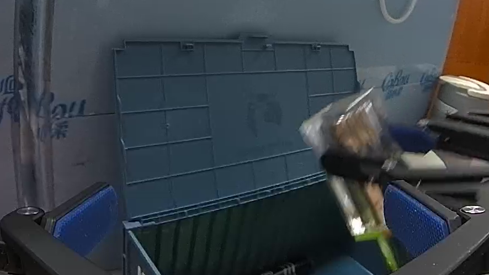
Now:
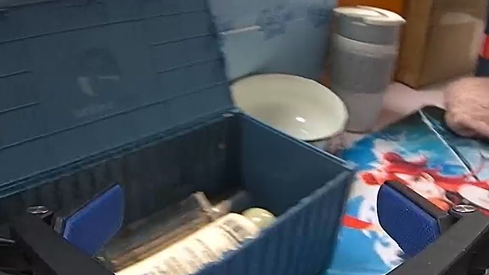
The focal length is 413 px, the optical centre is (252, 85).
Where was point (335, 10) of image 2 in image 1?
[441, 78]
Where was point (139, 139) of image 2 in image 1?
[289, 182]
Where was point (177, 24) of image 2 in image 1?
[329, 79]
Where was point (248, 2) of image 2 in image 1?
[379, 64]
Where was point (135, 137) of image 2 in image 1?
[286, 179]
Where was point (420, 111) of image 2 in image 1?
out of view
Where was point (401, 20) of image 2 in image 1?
out of view
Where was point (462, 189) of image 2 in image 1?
out of view
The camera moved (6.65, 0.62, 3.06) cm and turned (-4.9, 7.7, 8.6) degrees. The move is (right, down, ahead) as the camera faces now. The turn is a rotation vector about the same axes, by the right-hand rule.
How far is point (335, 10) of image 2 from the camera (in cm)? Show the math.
Same point in image 1: (441, 78)
Lens distortion: too large to triangulate
Estimated depth ≈ 47.4 cm
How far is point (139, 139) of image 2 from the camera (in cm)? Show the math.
Same point in image 1: (289, 182)
Lens distortion: small
With the camera's turn undone = (289, 182) rotated by (4.9, -7.7, -8.6) degrees = (245, 143)
Parallax in x = 245 - 139 = 106 px
Pixels from centre = 245 - 252 = -7 px
Depth = (focal length · move right - pixels from centre · move ahead) / parallax = (413 · 6.65 - (-7) · 3.06) / 106 = (2746.45 - (-21.42)) / 106 = 2767.87 / 106 = 26.1 cm
